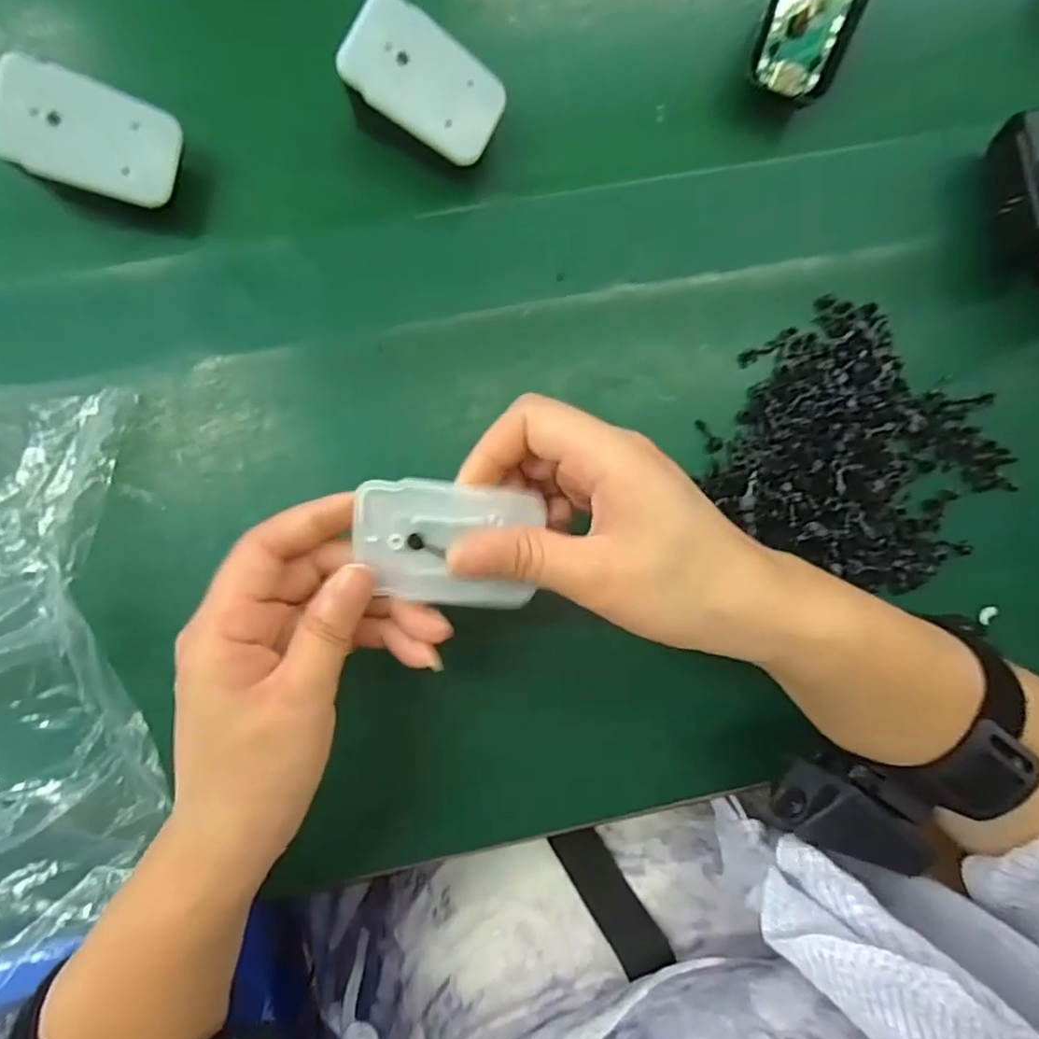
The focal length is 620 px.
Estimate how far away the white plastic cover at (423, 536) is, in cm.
22.8
